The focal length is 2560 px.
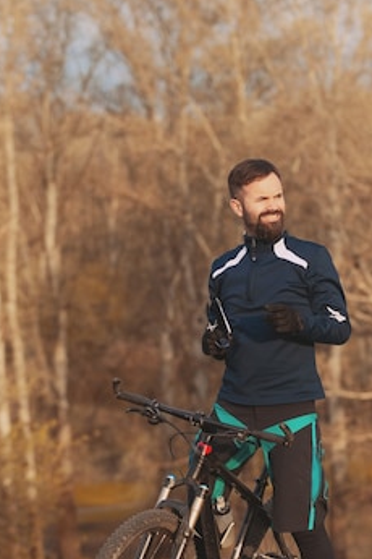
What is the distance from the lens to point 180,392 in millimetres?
78973

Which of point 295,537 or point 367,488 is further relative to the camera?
point 367,488

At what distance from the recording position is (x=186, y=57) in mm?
75243

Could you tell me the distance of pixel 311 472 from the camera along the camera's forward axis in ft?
37.6

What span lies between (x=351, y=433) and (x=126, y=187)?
77.8 ft

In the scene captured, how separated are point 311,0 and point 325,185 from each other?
1100 cm

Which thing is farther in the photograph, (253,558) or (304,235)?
(304,235)

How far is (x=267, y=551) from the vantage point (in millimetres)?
12344

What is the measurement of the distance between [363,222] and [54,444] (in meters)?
9.27

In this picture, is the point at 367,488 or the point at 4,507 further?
the point at 367,488

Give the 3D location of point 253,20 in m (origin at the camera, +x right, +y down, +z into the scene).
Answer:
(1.92, -7.40, 73.20)

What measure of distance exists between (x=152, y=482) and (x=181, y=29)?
16.5 m

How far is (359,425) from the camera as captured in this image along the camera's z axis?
192 ft

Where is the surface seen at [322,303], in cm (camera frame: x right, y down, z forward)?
(60, 11, 1130)

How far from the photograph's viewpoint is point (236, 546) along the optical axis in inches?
469

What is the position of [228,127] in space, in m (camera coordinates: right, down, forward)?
(1.23, -4.36, 73.41)

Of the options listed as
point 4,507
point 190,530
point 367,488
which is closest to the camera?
point 190,530

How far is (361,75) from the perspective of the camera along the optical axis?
66035 millimetres

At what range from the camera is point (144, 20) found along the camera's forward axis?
77.0m

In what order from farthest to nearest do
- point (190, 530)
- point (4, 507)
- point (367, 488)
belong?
point (367, 488), point (4, 507), point (190, 530)

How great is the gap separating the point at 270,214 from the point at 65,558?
2605 inches

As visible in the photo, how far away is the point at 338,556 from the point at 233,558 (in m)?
50.4

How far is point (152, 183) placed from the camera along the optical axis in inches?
3029
